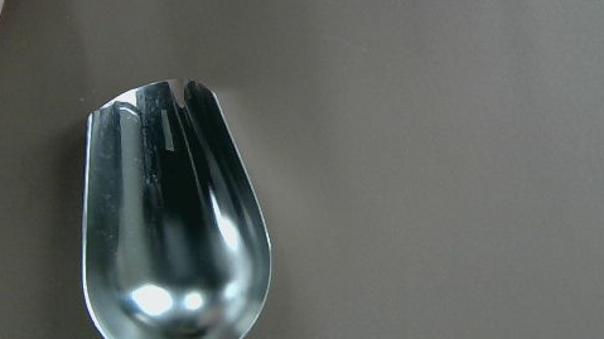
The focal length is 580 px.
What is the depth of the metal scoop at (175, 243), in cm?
30.4
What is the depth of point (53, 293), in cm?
33.5
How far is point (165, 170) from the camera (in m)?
0.319
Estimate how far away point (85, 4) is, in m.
0.330
